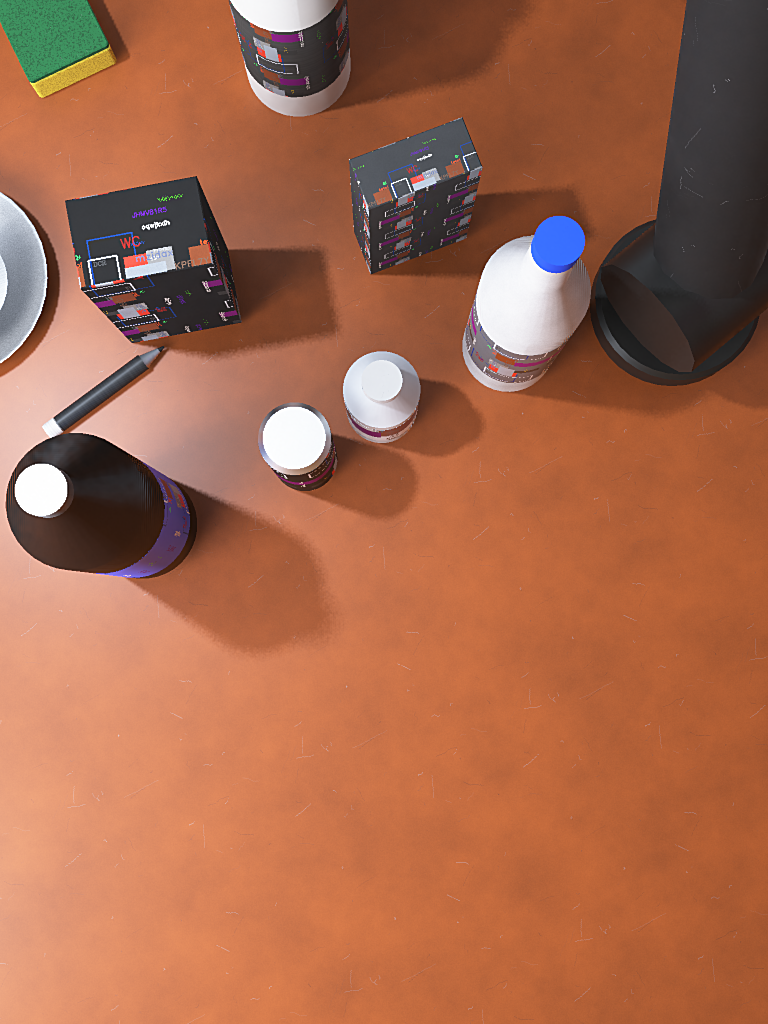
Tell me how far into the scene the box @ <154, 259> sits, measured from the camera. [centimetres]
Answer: 86.0 centimeters
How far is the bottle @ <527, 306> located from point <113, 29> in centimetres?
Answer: 48.9 centimeters
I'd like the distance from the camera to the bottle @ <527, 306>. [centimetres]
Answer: 81.5 centimeters
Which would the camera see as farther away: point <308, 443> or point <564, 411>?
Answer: Point <564, 411>
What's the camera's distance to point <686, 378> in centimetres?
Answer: 100.4 centimeters
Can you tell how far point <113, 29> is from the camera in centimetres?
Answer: 105.8 centimeters
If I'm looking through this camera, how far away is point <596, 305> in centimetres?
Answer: 100.9 centimeters
